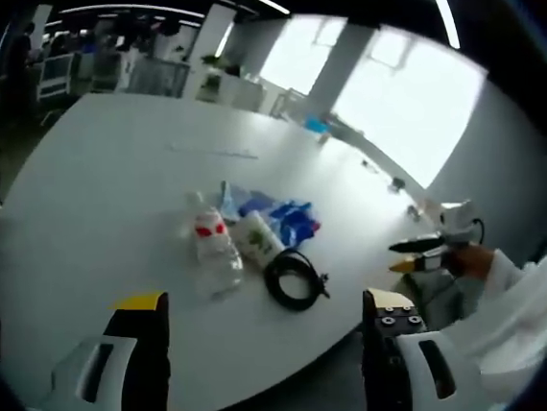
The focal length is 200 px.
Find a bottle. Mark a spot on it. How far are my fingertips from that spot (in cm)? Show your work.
Where the fingertips would meet: at (255, 286), depth ≈ 12.4 cm
Bottle: at (219, 258), depth ≈ 28.0 cm
Forward = object depth - fingertip depth = 28.0 - 12.4 = 15.6 cm
Right of the fingertips ≈ -5.5 cm
Down from the fingertips ≈ 2.1 cm
Total distance = √(forward² + right² + down²) = √(15.6² + (-5.5)² + 2.1²) = 16.7 cm
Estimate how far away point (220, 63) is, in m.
2.94
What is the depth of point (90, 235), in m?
0.24
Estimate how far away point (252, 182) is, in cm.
54.3
